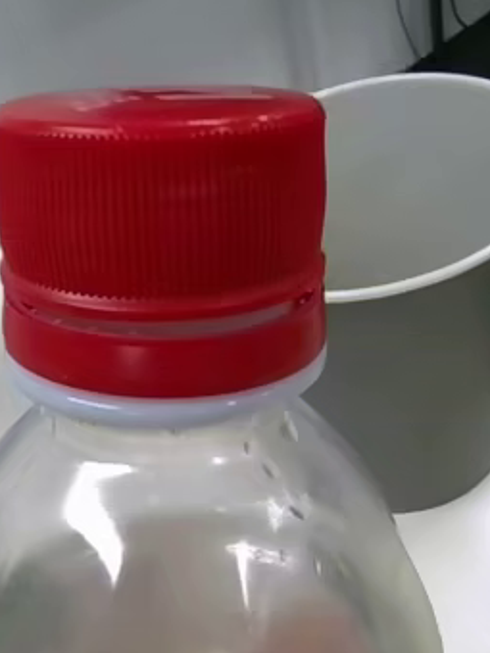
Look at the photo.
Q: Hey, which is nearer the camera, pixel (14, 83) or the gray bin located at (460, 333)?
A: gray bin located at (460, 333)
Q: Distance, pixel (252, 54) to the gray bin located at (460, 333)? Give it in inches. A rough figure will do. Digits only.
A: 72
Q: what depth is pixel (473, 14) at
Give it in inches. A rough figure will do. Digits only.
A: 104
